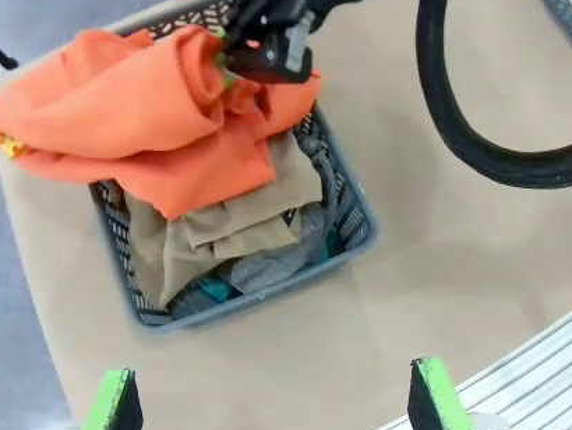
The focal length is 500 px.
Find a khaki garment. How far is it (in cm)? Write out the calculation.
Location: (243, 225)
Edge pixels: (131, 256), (319, 183)
Size in pixels = √((319 - 131)² + (256 - 183)²) = 202 px
Real size ≈ 17.7 cm
Distance = focal length × real size / size in pixels = 500 × 17.7 / 202 = 43.8 cm
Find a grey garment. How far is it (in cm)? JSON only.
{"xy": [268, 267], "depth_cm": 46.1}
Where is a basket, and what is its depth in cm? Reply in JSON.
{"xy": [357, 214], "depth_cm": 44.5}
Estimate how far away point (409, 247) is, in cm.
53.9
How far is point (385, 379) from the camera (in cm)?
50.0
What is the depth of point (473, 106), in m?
0.583
